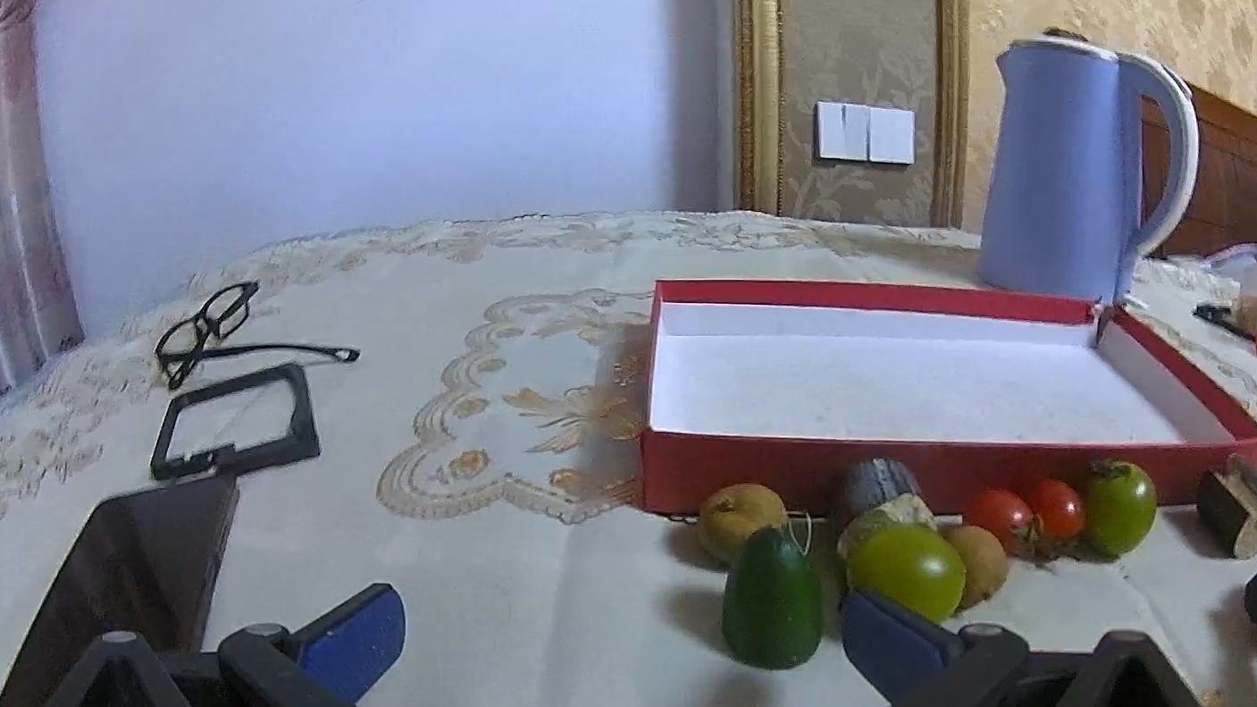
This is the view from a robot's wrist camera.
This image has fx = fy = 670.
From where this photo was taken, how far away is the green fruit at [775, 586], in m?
Roughly 0.171 meters from the viewpoint.
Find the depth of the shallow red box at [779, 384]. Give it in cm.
It's about 33.5 centimeters away.
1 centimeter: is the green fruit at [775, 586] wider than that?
Yes.
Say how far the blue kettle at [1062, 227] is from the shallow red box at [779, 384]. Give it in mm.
The distance is about 330 millimeters.
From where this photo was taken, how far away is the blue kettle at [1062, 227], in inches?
Looks like 17.4 inches.
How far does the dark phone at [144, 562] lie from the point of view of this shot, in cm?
Somewhere near 20.3 centimeters.
